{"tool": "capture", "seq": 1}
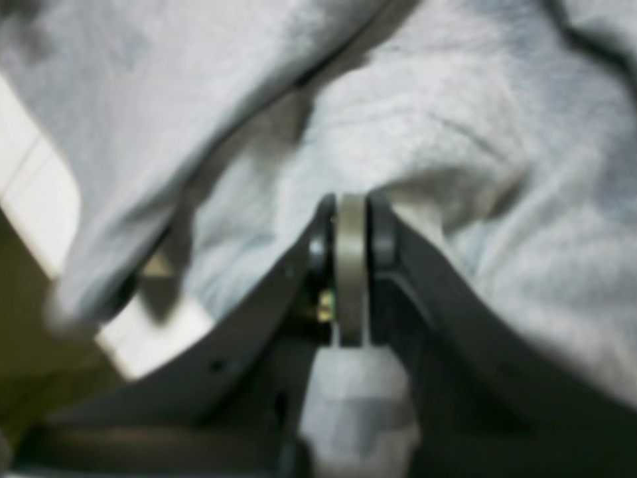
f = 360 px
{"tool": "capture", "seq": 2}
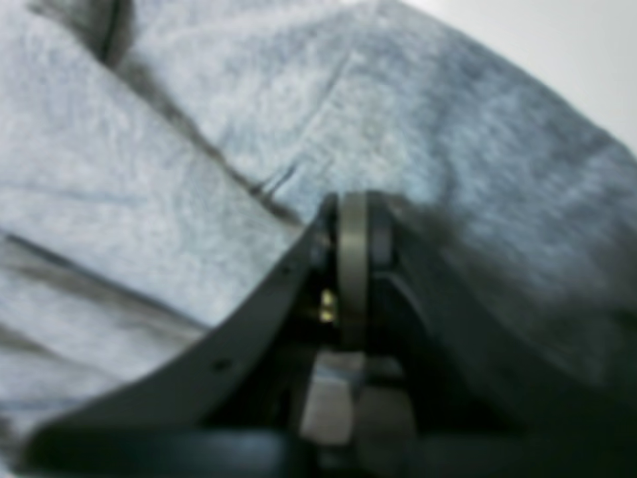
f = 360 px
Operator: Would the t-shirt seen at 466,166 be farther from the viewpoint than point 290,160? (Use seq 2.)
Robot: no
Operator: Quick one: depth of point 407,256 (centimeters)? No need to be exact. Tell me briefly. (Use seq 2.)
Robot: Somewhere near 9 centimeters.
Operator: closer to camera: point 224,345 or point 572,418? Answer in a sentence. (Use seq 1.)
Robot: The closer one is point 572,418.
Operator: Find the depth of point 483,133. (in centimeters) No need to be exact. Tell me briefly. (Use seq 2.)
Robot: Maybe 11 centimeters.
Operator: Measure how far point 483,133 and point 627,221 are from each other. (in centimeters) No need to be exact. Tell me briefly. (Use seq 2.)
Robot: Around 5 centimeters, point to point.
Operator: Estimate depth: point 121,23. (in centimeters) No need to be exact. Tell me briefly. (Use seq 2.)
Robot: Roughly 15 centimeters.
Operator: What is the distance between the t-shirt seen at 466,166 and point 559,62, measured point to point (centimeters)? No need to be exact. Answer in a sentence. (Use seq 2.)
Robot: I get 4 centimeters.
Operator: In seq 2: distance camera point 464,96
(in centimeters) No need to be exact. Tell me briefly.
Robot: 11 centimeters from the camera.
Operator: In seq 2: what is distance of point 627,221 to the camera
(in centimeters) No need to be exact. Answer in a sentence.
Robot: It's roughly 10 centimeters from the lens.
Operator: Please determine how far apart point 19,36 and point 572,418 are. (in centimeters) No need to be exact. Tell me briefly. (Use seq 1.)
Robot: 34 centimeters or so.
